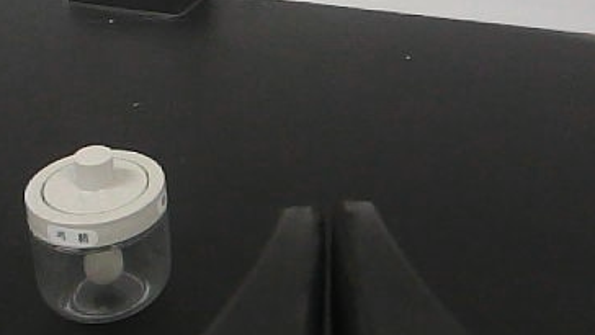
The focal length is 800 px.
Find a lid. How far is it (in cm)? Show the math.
Location: (98, 195)
Endpoints: (25, 196), (165, 196)
Span in the image = 165 - 25 = 140 px
Real span ≈ 8.0 cm
Distance = focal length * real span / span in the image = 800 * 8.0 / 140 = 45.7 cm
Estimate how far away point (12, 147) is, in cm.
67.5
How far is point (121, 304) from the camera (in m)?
0.48
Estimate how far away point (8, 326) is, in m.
0.49
